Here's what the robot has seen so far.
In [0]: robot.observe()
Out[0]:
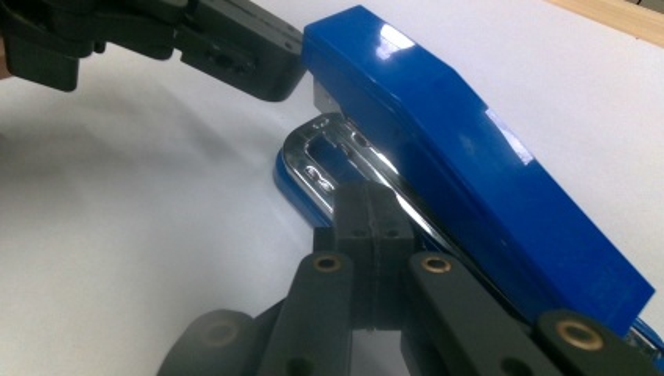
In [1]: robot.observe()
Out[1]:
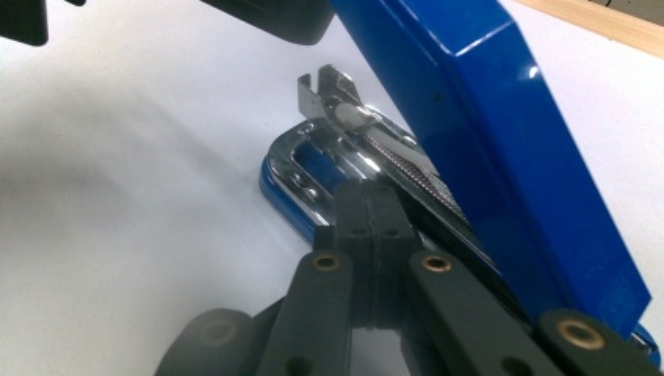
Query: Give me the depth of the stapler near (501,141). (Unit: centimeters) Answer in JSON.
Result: {"result_cm": 6.6}
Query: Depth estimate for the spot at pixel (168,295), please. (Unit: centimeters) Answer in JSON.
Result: {"result_cm": 11.0}
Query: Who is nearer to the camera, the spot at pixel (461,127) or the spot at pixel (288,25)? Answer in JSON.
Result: {"result": "spot at pixel (461,127)"}
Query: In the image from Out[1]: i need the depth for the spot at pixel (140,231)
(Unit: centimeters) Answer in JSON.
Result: {"result_cm": 12.3}
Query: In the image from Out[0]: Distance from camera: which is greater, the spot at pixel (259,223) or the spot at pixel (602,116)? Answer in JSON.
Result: {"result": "spot at pixel (602,116)"}
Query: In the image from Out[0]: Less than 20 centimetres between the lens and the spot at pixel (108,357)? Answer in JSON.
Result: {"result": true}
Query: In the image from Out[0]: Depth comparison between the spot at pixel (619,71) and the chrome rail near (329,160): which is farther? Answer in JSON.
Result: {"result": "spot at pixel (619,71)"}
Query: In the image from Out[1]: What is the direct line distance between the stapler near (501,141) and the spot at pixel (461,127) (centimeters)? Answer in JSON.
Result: {"result_cm": 0.8}
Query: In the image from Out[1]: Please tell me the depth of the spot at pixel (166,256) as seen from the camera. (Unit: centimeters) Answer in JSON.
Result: {"result_cm": 11.8}
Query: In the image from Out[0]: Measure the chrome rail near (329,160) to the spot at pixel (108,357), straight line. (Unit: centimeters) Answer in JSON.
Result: {"result_cm": 9.1}
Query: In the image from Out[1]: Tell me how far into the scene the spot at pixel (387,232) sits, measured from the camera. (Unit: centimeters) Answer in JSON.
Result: {"result_cm": 6.6}
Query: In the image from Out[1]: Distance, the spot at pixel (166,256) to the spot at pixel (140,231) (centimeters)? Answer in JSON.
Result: {"result_cm": 1.6}
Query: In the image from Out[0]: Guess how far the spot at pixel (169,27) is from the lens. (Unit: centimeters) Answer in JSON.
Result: {"result_cm": 9.6}
